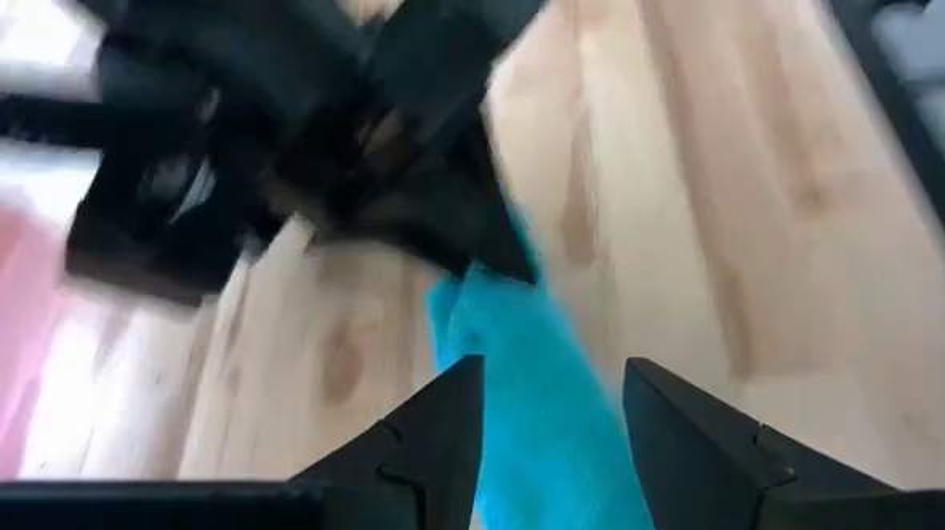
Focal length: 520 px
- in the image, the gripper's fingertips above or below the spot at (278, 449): Above.
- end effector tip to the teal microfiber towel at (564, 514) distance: 91 mm.
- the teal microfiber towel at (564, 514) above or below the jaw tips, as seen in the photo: Below.
